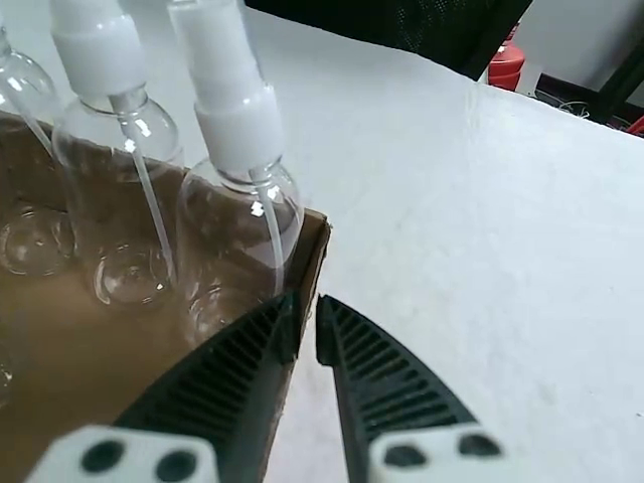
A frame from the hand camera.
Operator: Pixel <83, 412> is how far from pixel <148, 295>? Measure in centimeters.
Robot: 5.6 cm
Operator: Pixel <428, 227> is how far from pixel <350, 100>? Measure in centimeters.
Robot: 13.9 cm
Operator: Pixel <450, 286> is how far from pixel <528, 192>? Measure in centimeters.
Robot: 12.9 cm
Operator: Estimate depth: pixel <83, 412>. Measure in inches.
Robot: 6.9 in
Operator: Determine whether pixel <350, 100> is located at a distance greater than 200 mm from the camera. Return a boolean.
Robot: True
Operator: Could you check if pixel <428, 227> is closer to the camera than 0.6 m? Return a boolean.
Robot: True
